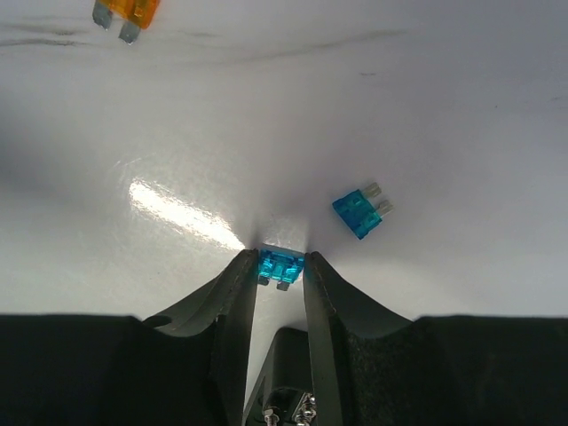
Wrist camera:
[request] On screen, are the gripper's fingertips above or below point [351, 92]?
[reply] below
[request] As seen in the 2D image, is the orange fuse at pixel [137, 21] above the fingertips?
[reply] yes
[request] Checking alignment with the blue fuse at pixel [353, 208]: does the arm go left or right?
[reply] right
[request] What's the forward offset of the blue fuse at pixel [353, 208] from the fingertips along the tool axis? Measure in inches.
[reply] 0.3
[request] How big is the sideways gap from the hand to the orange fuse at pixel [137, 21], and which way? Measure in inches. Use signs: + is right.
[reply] -1.6
